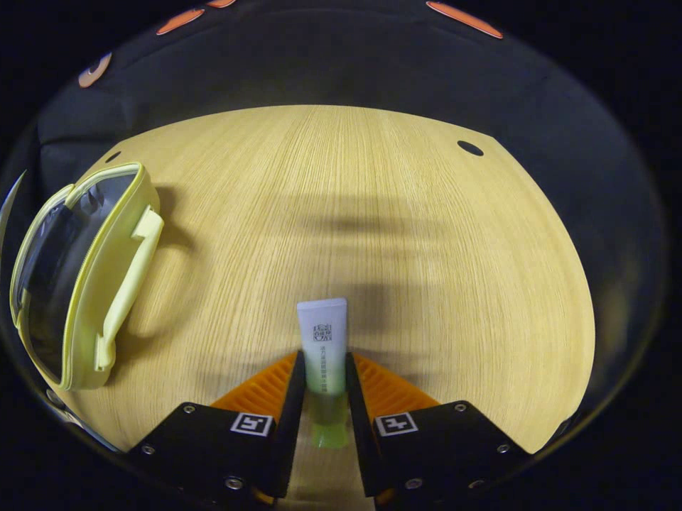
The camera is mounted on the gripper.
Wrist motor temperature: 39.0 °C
### Looking at this photo, would you say the white-to-green tube at 323,348 is nearer to the camera than pixel 401,299?
Yes

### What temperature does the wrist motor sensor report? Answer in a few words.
39.0 °C

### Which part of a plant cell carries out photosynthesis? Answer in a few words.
The chloroplast

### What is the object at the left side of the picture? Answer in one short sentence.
It is a pale yellow pouch or case with a see-through panel.

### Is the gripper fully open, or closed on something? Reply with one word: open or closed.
Closed

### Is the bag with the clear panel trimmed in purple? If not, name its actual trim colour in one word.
Yellow

